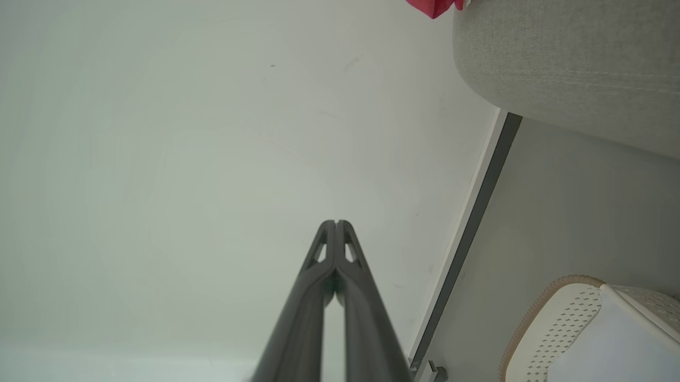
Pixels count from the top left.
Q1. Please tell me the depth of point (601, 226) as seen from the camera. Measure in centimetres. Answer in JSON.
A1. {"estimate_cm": 43.2}

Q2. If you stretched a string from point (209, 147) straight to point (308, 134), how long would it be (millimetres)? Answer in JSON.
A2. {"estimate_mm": 236}

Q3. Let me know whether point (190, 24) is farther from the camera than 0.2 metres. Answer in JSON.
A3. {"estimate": true}

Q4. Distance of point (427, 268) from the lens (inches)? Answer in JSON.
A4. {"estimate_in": 33.1}

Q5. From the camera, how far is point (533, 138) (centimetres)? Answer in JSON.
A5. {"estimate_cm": 59.3}

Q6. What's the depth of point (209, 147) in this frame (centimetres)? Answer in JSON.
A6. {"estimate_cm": 60.8}

